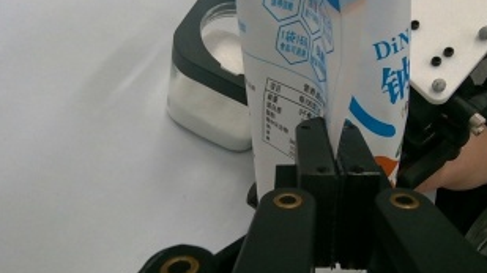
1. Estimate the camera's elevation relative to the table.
about 23.5 centimeters
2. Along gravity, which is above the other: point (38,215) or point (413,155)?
point (413,155)
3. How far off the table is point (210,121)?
about 3.0 centimeters
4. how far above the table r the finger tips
about 14.4 centimeters
